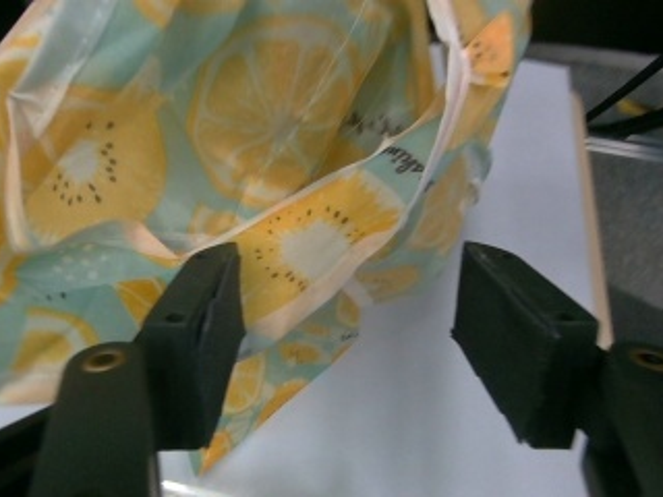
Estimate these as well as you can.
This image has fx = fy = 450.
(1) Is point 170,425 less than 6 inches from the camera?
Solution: yes
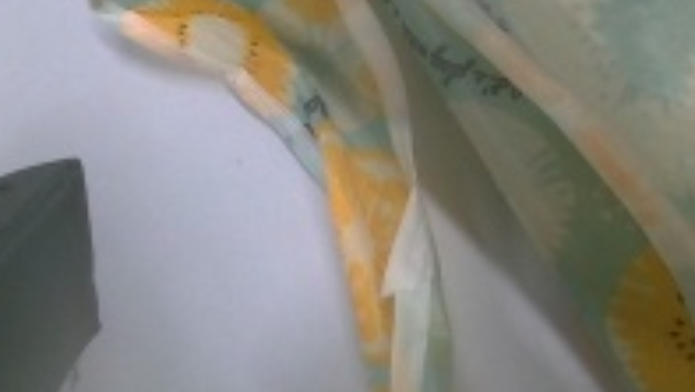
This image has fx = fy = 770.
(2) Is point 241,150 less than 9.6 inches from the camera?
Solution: yes
